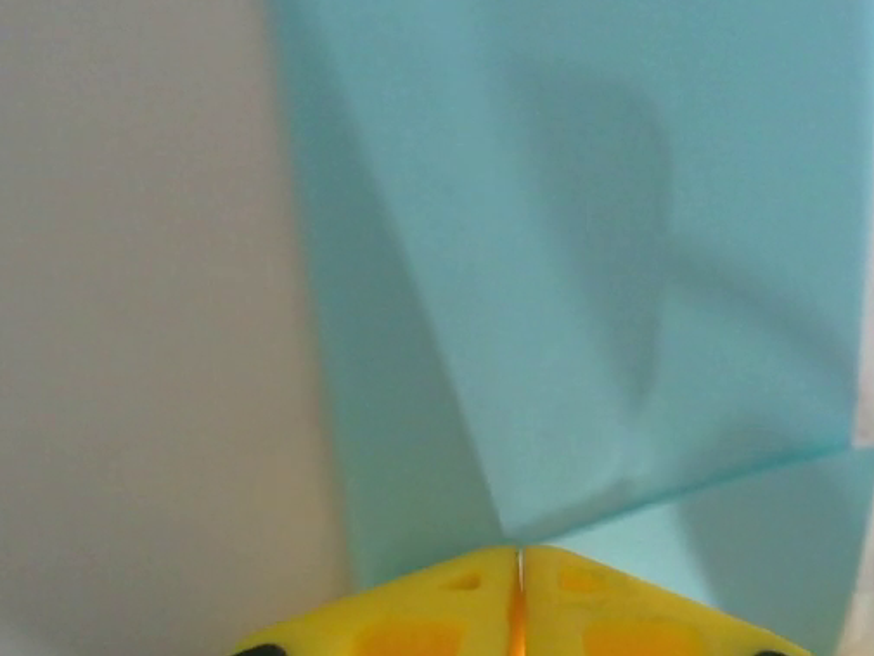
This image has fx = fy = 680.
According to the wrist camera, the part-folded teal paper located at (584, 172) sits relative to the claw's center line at 51 mm up.
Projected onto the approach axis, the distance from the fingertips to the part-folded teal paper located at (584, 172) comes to 22 mm.
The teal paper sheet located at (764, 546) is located 55 mm from the end effector's fingertips.
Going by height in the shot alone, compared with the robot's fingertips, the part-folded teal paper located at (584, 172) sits higher.
